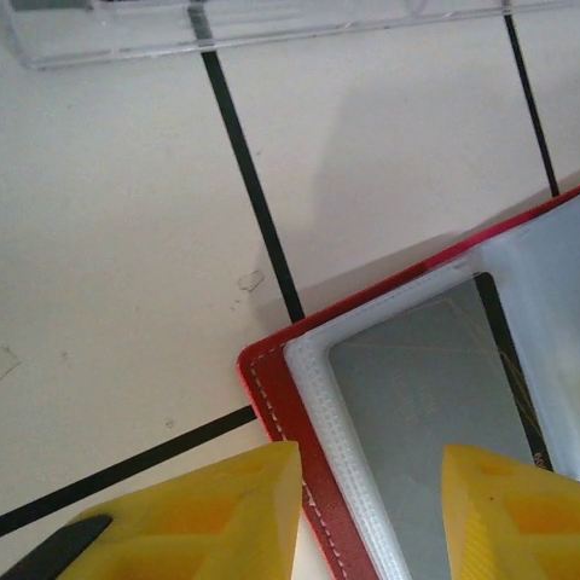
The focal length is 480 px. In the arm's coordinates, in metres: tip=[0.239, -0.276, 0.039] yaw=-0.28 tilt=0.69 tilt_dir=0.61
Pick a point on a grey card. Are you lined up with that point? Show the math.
Grey card: at (438, 399)
Where the gripper would land if lowered vertically: (326, 441)
Error right in the picture ≈ 0.032 m
Error up in the picture ≈ 0.007 m
Picture right, in the arm's axes = (cos(yaw), sin(yaw)) = (cos(-0.28), sin(-0.28)) = (0.961, -0.276)
Picture up, in the arm's axes = (-sin(yaw), cos(yaw)) = (0.276, 0.961)
Move = error right · picture right + error up · picture up = 0.032 · (0.961, -0.276) + 0.007 · (0.276, 0.961) = (0.033, -0.002) m
Goal = tip + move = (0.239, -0.276) + (0.033, -0.002) = (0.272, -0.278) m
Distance to move = √(0.033² + (-0.002)²) = 0.033 m
Lined up (within 0.02 m)? 0.033 ≥ 0.02, so no
